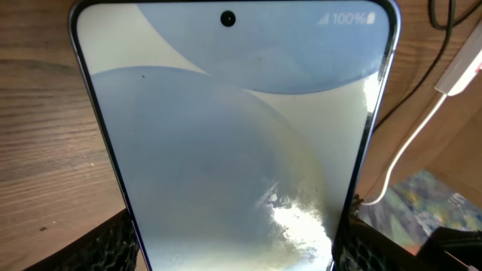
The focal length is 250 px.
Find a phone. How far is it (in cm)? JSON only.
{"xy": [235, 83], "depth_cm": 6.5}
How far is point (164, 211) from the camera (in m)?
0.09
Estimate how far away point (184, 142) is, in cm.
7.4
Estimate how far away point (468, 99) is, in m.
0.55
